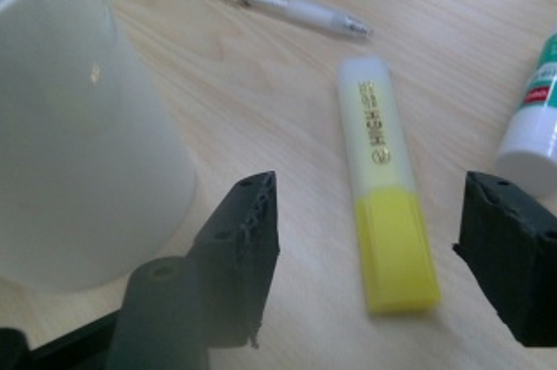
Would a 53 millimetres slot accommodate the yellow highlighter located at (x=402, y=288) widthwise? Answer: Yes
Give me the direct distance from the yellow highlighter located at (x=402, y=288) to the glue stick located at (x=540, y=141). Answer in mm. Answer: 73 millimetres
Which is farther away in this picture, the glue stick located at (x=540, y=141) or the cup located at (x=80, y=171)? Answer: The glue stick
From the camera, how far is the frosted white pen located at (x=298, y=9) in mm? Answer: 221 millimetres
